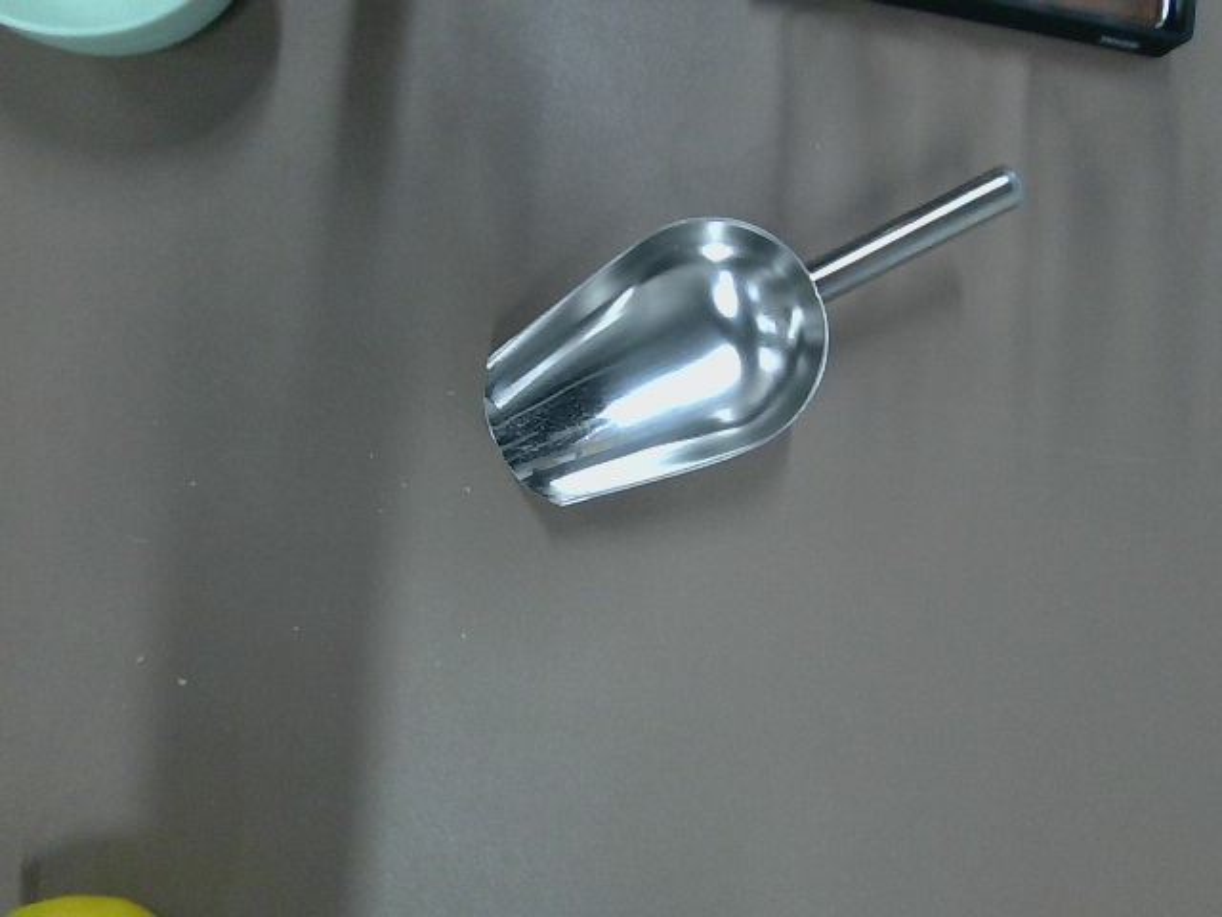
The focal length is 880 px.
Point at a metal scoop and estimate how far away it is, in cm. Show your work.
Pixel: (684, 354)
Opposite edges: (506, 462), (943, 195)
Span in pixels = √((943 − 506)² + (462 − 195)²) = 512 px
Actual span ≈ 21.6 cm
Distance from the camera = focal length × actual span / span in pixels = 880 × 21.6 / 512 = 37.1 cm
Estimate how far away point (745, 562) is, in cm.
40.0
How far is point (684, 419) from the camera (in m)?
0.372
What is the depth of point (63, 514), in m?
0.370
